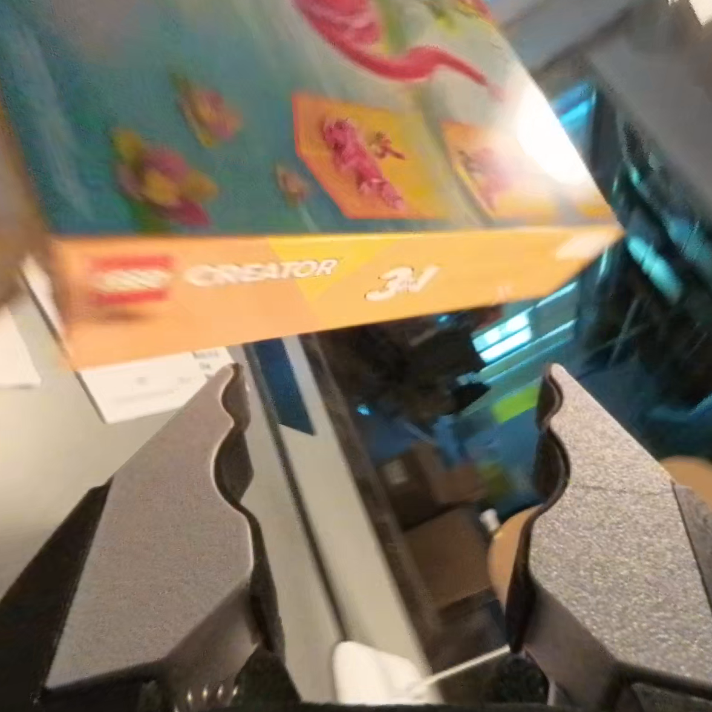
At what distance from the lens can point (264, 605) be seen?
0.072m

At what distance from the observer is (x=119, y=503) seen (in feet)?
0.284

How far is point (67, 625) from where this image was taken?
65 mm

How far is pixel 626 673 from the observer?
2.11 inches

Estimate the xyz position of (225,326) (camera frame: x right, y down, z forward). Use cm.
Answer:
(-4.3, -0.8, 17.0)

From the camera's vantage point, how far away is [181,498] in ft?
0.285

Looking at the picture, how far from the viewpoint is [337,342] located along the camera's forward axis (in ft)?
12.992

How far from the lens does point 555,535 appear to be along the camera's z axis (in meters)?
0.073

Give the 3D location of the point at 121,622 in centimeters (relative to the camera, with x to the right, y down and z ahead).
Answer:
(-3.2, 3.7, 6.5)

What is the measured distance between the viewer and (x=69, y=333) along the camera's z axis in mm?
140

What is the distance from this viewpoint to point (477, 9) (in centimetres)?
29.6
